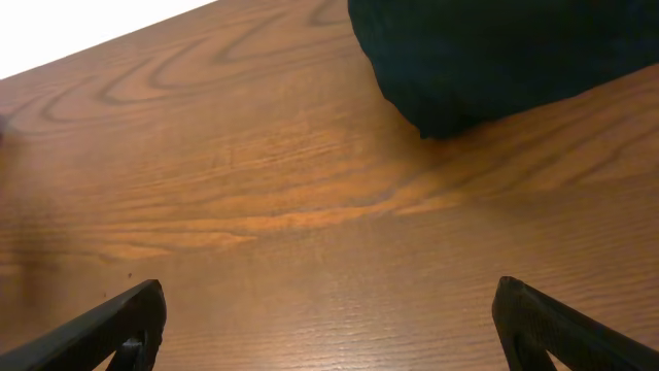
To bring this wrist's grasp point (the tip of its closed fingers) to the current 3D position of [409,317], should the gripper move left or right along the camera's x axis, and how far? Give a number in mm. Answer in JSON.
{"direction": "right", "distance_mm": 70}

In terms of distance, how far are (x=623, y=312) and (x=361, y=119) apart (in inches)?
10.39

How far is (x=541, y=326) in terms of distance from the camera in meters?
0.073

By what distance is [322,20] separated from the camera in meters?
0.406

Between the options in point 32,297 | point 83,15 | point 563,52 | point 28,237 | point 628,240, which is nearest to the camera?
point 628,240

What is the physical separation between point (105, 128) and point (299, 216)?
0.327 meters

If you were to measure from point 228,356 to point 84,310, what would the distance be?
7.70 inches

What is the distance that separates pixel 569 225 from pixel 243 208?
0.300m

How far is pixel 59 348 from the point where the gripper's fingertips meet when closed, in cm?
6.0

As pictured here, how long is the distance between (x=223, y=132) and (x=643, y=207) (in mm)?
401

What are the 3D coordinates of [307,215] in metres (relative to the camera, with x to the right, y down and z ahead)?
(-0.019, 0.032, 0.335)

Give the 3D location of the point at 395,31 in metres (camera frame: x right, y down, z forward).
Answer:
(0.067, -0.146, 0.319)

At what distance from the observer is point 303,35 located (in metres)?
0.407

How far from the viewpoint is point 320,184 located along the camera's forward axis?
1.119ft

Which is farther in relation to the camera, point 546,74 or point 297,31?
point 297,31

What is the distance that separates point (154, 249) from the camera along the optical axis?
37.7 centimetres

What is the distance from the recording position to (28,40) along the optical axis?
510 mm

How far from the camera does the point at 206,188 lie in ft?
1.251

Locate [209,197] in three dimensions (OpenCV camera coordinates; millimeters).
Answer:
(-132, 15, 376)

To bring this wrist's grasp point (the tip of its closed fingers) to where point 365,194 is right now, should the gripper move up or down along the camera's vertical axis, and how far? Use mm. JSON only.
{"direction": "up", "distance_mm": 25}

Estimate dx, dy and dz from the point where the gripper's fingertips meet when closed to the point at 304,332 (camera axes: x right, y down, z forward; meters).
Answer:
(-0.020, 0.099, 0.207)

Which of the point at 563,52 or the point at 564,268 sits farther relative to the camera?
the point at 563,52

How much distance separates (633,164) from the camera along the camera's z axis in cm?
26.5

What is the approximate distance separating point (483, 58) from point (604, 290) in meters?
0.209

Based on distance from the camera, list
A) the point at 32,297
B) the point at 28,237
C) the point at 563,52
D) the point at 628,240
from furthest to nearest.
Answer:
1. the point at 28,237
2. the point at 32,297
3. the point at 563,52
4. the point at 628,240

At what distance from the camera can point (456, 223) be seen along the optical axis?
0.292m

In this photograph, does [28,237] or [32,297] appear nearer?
[32,297]
